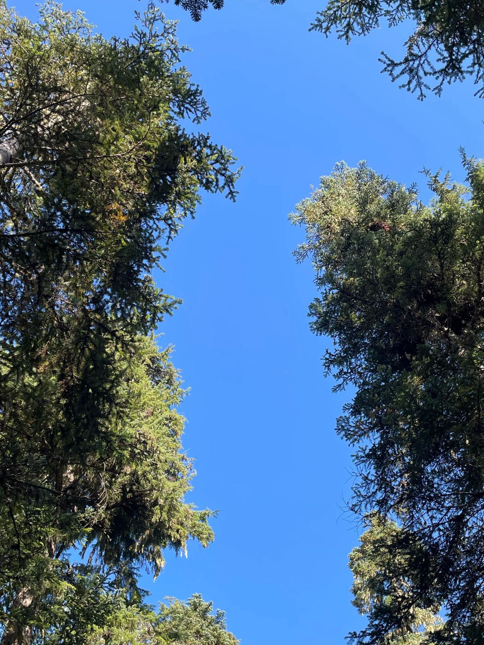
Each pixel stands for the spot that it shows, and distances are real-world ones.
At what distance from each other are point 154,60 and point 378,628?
11.6 metres

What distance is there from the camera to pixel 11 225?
8.75 m

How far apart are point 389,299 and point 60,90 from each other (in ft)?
24.4

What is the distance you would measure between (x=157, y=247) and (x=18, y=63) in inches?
146

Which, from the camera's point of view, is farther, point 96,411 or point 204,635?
point 204,635

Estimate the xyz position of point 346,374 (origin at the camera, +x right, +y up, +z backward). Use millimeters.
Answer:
(2621, -1302, -12237)

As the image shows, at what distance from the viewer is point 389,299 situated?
10929mm

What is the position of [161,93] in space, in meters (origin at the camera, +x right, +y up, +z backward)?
(-1.47, 4.24, -9.43)

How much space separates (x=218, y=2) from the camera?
18.3ft

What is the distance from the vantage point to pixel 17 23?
949 centimetres

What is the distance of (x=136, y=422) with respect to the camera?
10.7m

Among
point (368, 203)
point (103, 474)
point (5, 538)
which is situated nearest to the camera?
point (5, 538)

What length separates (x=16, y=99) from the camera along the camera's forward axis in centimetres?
796

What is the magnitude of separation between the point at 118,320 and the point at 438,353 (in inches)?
255

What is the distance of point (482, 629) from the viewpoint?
7.40 metres

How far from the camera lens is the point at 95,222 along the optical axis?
322 inches

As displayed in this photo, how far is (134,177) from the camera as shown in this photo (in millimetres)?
9240

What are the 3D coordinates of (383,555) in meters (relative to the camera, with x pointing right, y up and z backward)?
(3.02, -4.98, -10.32)

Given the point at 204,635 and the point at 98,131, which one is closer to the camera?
the point at 98,131

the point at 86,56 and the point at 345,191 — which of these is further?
the point at 345,191

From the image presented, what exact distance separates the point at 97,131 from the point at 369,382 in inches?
288

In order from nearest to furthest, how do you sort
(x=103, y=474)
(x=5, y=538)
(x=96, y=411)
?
(x=5, y=538), (x=96, y=411), (x=103, y=474)

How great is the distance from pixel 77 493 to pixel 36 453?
3762 mm
